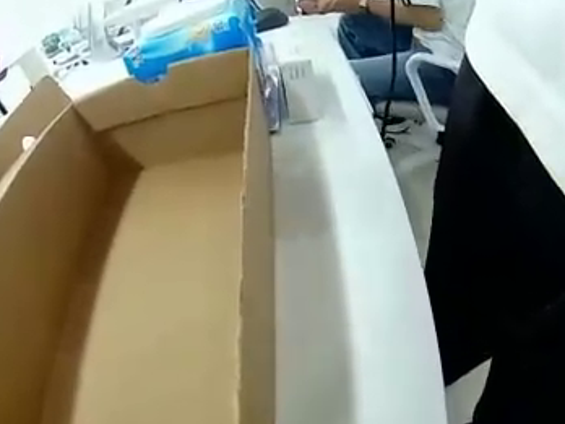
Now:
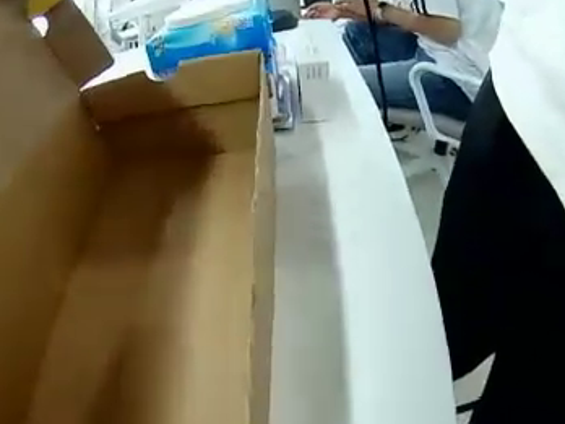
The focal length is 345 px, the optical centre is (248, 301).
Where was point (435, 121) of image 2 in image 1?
[435, 111]
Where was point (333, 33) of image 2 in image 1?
[323, 28]
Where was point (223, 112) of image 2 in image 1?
[212, 113]
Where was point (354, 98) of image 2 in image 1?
[343, 93]
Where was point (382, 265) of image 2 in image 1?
[371, 266]
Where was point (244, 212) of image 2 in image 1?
[230, 218]
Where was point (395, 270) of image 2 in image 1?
[385, 270]
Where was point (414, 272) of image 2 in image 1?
[406, 271]
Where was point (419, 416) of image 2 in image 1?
[411, 423]
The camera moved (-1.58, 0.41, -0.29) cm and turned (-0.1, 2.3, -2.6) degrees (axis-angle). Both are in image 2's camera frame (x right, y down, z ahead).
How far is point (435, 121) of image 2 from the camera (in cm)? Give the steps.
In image 1: (435, 111)
Lens distortion: too large to triangulate
Depth ≈ 81.3 cm
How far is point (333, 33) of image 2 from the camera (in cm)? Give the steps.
In image 1: (323, 28)
Lens distortion: too large to triangulate
Depth ≈ 44.4 cm
